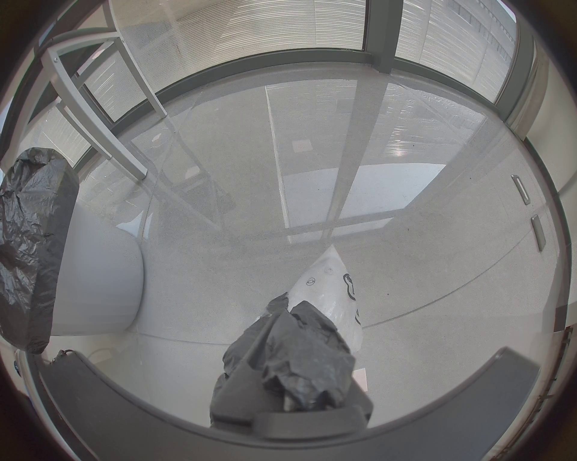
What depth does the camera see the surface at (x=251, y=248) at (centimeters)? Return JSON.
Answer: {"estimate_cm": 19.4}
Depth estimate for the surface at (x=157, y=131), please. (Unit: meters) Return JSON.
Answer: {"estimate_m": 0.383}
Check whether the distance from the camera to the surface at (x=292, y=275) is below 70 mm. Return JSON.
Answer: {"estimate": false}
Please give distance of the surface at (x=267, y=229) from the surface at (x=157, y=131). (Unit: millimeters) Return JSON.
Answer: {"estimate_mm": 579}
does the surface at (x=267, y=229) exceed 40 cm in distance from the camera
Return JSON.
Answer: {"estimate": false}
